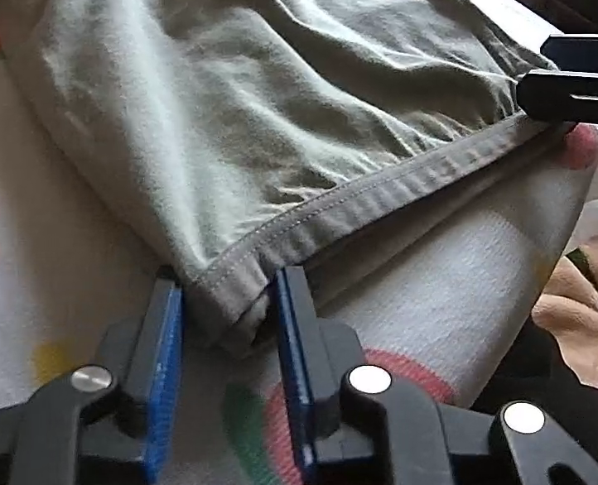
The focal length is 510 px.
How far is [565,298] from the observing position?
0.483m

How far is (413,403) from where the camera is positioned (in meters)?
0.080

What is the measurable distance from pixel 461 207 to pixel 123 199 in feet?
0.357

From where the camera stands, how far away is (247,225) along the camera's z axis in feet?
0.443

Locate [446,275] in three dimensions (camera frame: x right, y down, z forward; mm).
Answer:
(45, 11, 153)

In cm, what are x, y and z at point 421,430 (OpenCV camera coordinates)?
(2.0, 3.0, 7.4)

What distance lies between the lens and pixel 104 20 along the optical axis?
0.523 ft

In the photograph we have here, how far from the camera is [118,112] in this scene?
0.143 metres

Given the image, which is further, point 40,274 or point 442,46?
point 442,46

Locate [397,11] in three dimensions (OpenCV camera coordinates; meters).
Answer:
(0.047, -0.103, 0.212)

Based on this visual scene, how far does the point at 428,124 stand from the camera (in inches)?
6.86

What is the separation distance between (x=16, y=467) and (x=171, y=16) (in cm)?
17.3

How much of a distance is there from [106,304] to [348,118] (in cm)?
9.5

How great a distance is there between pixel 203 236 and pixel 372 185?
0.052 meters

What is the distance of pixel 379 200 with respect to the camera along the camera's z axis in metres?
0.146

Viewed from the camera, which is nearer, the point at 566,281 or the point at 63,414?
the point at 63,414

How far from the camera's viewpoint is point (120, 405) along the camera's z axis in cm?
7.8

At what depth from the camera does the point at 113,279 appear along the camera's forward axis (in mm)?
135

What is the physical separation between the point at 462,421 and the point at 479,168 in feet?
0.362

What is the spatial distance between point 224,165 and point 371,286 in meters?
0.056

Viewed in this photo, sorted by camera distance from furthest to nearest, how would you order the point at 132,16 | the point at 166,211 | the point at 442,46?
the point at 442,46
the point at 132,16
the point at 166,211

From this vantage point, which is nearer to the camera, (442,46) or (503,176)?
(503,176)

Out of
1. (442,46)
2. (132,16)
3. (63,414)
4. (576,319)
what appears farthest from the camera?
(576,319)
